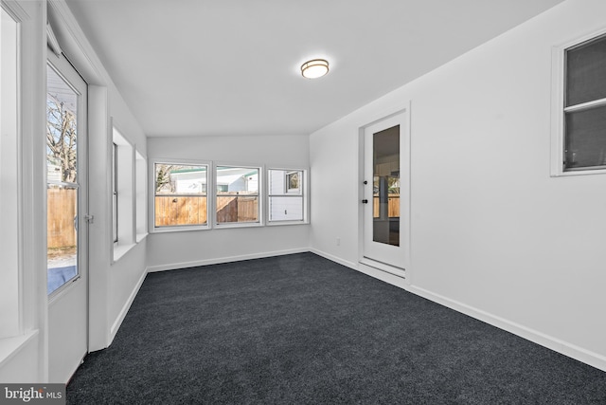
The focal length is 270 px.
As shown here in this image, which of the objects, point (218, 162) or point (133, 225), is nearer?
point (133, 225)

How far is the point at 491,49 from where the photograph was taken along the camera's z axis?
7.66 feet

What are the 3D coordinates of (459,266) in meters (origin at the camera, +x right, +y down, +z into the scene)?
(1.51, 0.62, 2.62)

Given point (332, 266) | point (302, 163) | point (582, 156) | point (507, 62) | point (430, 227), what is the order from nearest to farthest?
point (582, 156)
point (507, 62)
point (430, 227)
point (332, 266)
point (302, 163)

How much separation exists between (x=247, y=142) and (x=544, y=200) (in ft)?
13.7

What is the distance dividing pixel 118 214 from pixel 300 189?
334 centimetres

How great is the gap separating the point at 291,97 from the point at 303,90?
22cm

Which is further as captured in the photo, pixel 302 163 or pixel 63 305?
pixel 302 163

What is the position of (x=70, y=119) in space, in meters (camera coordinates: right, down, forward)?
(-1.56, -0.56, 1.82)

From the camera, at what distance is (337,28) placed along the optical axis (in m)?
2.05

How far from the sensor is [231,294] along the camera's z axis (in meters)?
3.15

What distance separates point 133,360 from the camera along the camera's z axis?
1.88 meters

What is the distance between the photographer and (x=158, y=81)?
2.47 meters

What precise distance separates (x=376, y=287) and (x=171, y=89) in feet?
10.3

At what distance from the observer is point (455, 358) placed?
1867mm

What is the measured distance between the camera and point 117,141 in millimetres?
2867

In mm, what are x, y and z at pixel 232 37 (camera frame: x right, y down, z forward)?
(-519, -1211, 1999)

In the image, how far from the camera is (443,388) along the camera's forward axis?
5.18 ft

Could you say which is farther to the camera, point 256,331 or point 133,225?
point 133,225

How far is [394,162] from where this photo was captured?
3570 millimetres

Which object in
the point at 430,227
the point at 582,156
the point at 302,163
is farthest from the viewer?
the point at 302,163

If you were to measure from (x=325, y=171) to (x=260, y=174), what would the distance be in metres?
1.20

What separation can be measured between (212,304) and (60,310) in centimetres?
141
